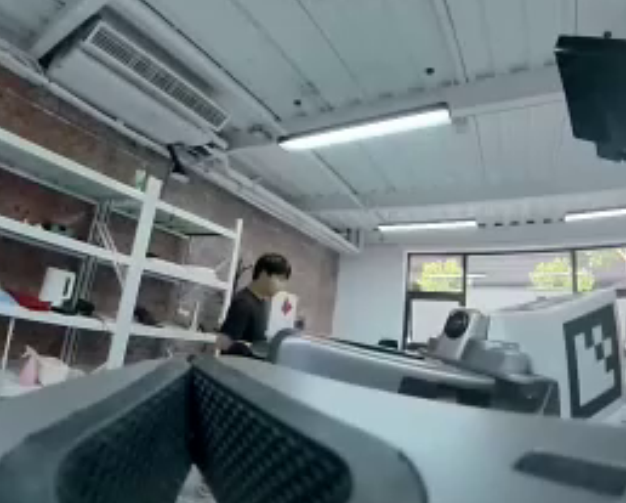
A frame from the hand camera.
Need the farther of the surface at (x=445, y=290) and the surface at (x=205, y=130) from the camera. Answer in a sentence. Of the surface at (x=445, y=290) and the surface at (x=205, y=130), the more distant from the viewpoint is the surface at (x=445, y=290).
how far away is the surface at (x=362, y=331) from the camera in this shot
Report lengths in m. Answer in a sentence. The depth at the surface at (x=362, y=331) is 6.09 m.
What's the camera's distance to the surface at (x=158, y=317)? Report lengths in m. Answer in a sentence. The camera's distance to the surface at (x=158, y=317) comes out to 3.01 m.
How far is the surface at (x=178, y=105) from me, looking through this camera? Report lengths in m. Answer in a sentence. Relative to the camera, the surface at (x=178, y=105) sits at a depth of 2.26 m.
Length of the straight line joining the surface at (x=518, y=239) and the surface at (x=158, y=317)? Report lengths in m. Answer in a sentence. As the crow flies, the surface at (x=518, y=239) to the surface at (x=158, y=317) is 5.01 m.
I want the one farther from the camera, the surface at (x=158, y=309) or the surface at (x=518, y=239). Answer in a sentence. Ranking the surface at (x=158, y=309) and the surface at (x=518, y=239) by depth, the farther comes out as the surface at (x=518, y=239).
